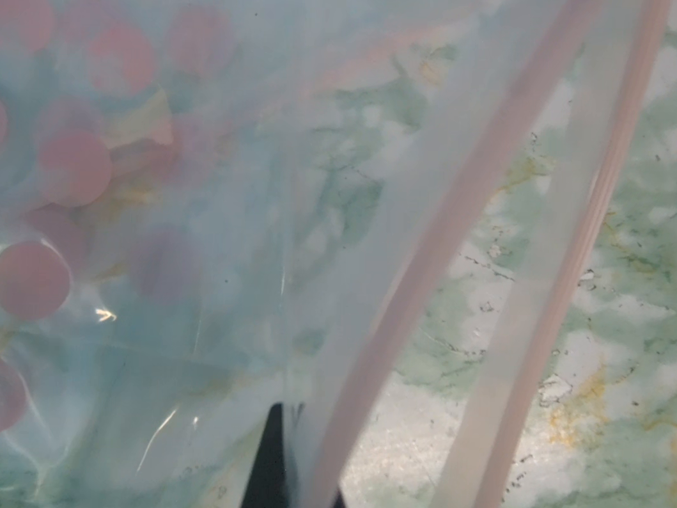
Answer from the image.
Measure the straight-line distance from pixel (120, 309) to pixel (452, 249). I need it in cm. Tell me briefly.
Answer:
12.8 cm
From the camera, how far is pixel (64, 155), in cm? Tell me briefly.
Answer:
It's about 14.7 cm away.
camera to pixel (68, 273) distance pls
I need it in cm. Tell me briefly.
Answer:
The depth is 15.0 cm.
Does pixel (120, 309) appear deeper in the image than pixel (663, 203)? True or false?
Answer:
false
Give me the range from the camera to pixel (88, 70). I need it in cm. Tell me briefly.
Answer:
Roughly 14.6 cm from the viewpoint.
